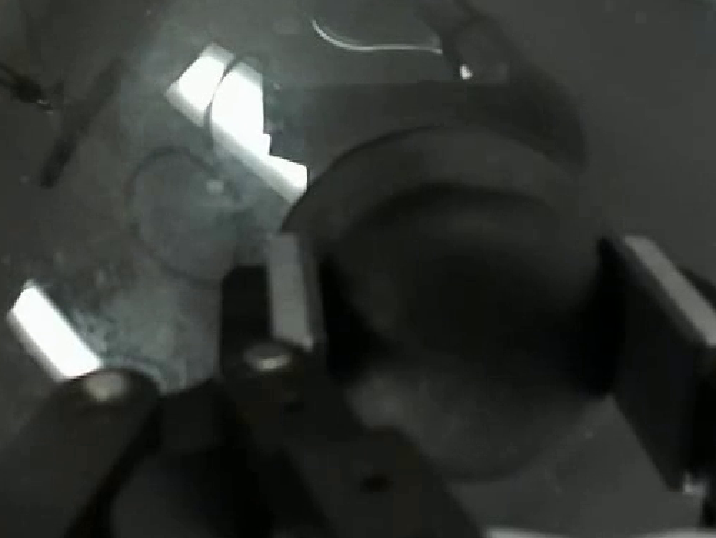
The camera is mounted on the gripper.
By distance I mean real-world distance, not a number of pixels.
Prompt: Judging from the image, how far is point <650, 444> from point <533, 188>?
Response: around 4.0 cm

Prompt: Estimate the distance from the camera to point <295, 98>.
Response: around 20.6 cm

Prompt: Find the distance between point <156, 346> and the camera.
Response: around 21.4 cm

